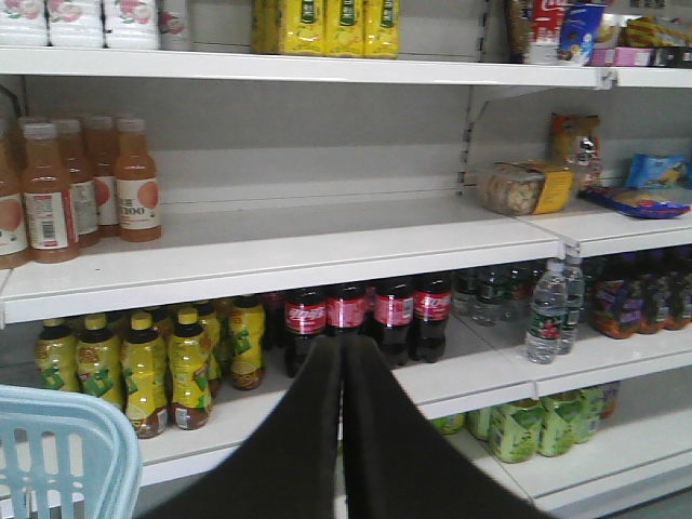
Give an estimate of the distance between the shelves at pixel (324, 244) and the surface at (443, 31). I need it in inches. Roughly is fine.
It's about 21 inches.
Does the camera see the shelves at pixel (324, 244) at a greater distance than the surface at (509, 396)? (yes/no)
no
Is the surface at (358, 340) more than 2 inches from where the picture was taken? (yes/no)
yes
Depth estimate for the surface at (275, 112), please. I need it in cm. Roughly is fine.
It's roughly 106 centimetres from the lens.
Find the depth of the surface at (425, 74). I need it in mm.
770 millimetres.
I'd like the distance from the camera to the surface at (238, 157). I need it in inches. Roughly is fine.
Roughly 42 inches.
